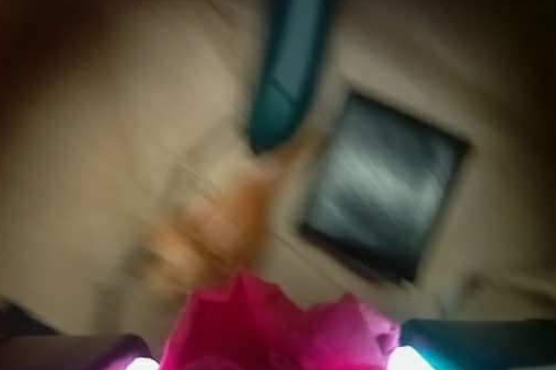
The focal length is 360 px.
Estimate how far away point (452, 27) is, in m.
0.11
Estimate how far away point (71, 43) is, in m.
0.14
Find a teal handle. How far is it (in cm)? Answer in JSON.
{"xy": [288, 55], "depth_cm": 11.0}
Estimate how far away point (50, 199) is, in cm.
14.0
